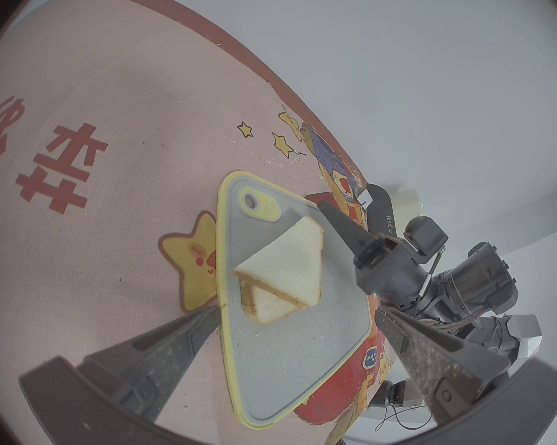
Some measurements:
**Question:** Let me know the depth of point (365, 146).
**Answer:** 17.5 in from the camera.

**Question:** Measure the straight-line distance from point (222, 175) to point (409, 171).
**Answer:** About 26.0 in.

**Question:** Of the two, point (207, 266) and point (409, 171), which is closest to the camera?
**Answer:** Point (207, 266) is nearer the lens.

